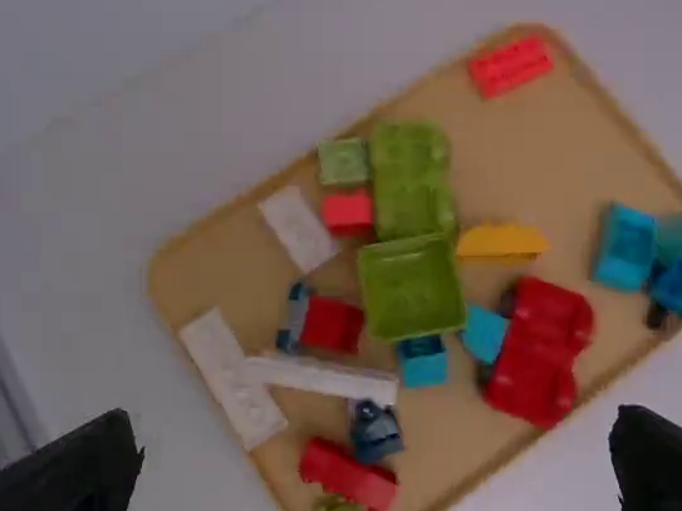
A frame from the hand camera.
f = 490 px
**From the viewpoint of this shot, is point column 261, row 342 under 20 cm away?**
nope

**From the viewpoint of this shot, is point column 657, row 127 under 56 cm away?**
yep

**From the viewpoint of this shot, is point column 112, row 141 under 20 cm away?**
nope

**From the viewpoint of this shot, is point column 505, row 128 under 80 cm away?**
yep

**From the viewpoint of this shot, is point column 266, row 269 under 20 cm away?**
nope

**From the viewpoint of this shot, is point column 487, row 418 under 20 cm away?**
nope

